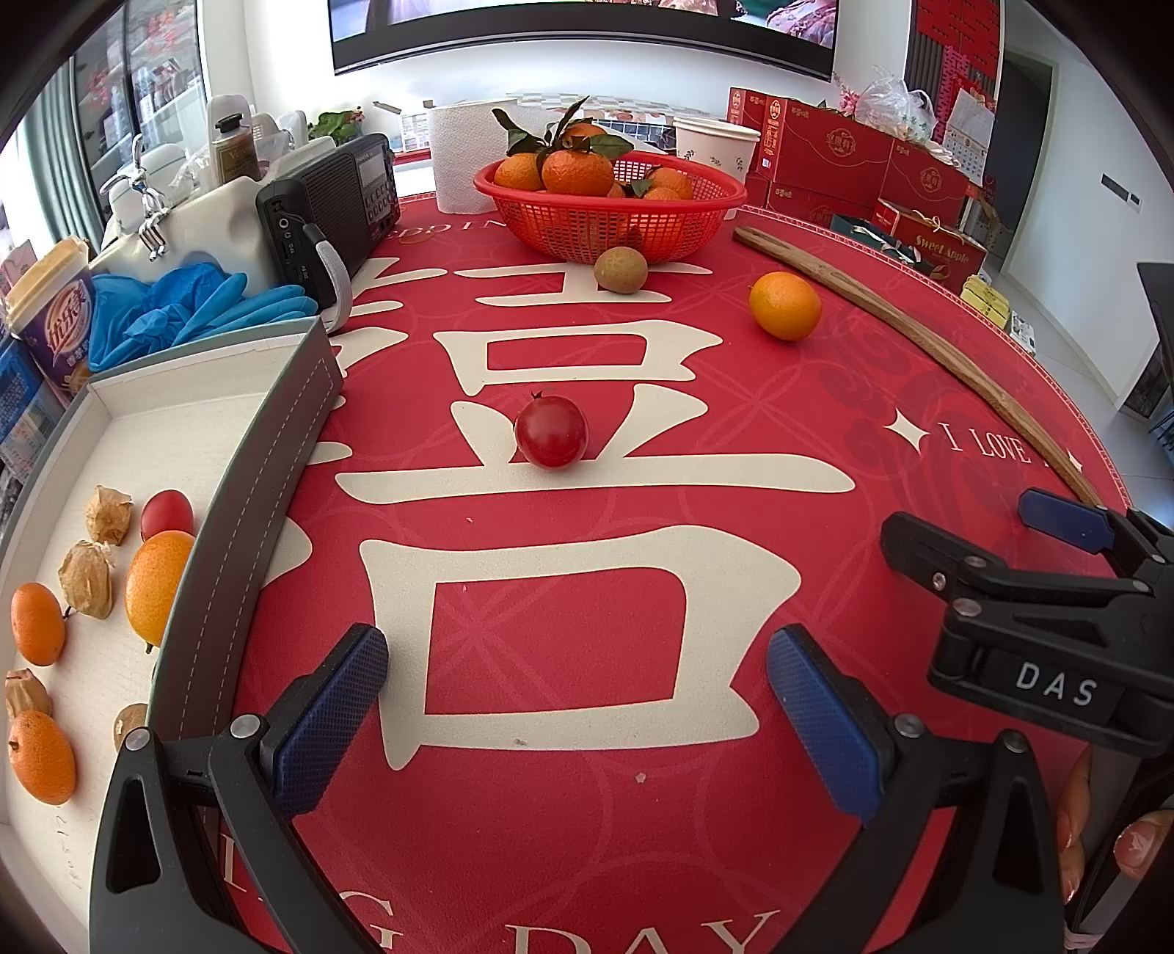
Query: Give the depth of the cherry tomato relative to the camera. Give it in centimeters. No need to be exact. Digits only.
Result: 13
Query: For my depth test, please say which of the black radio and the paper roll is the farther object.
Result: paper roll
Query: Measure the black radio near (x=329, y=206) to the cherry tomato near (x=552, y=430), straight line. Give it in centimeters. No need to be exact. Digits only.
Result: 21
